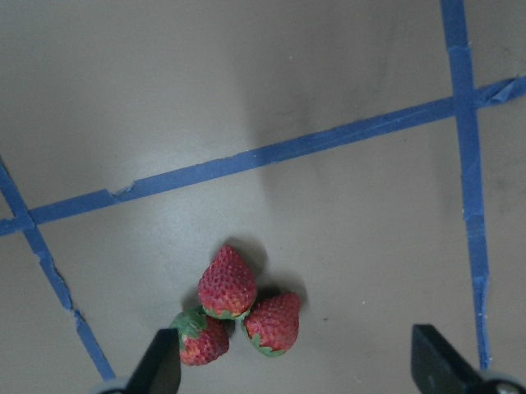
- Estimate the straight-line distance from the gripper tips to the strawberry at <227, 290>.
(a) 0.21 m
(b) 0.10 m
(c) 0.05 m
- c
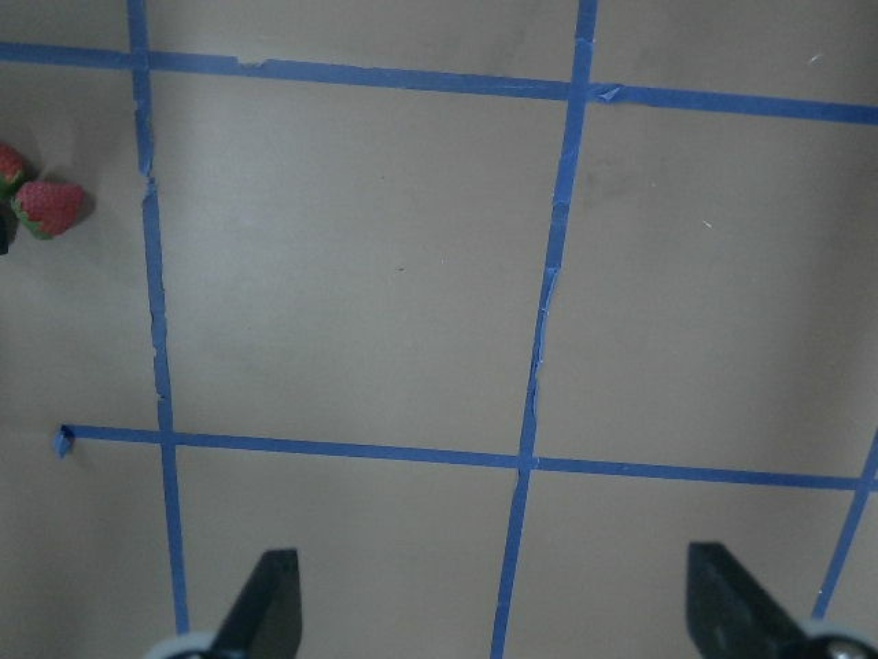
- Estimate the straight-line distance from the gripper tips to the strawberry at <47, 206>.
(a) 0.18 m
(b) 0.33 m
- b
